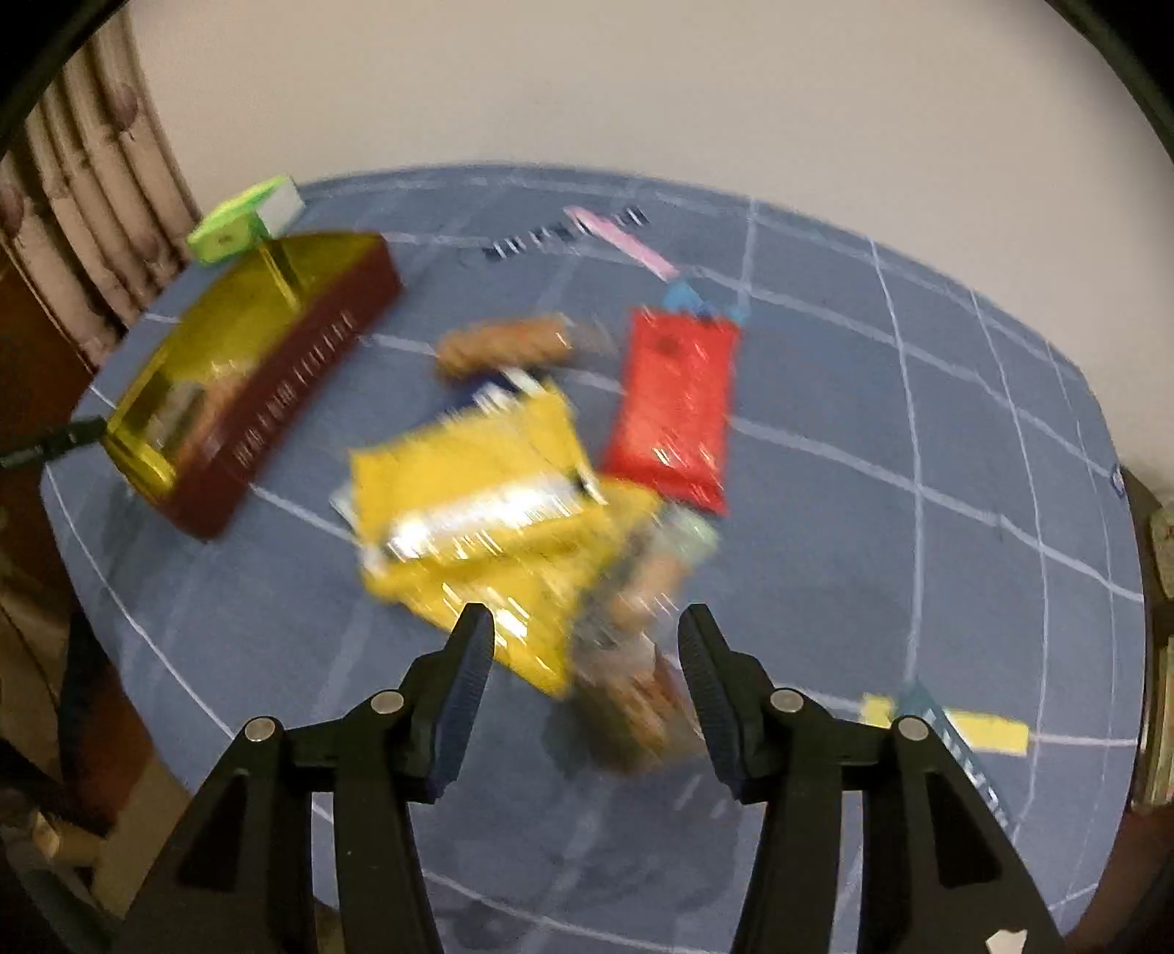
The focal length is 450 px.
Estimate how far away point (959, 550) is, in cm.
18.4
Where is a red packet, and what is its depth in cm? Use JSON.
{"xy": [666, 445], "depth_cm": 20.1}
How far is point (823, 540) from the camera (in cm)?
19.1
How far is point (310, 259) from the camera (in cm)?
29.6
